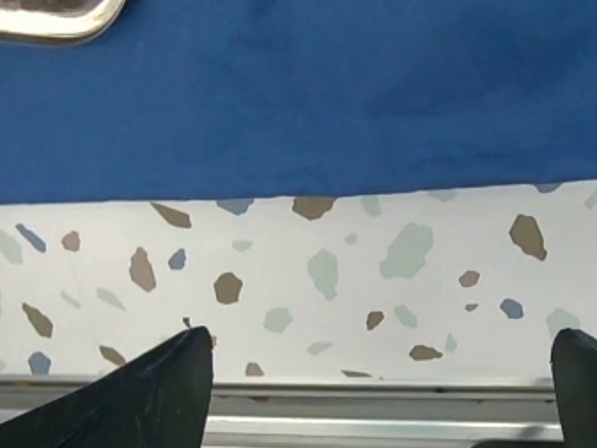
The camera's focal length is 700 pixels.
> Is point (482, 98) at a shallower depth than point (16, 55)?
Yes
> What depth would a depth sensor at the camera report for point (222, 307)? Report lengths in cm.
31 cm
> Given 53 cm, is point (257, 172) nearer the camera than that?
Yes
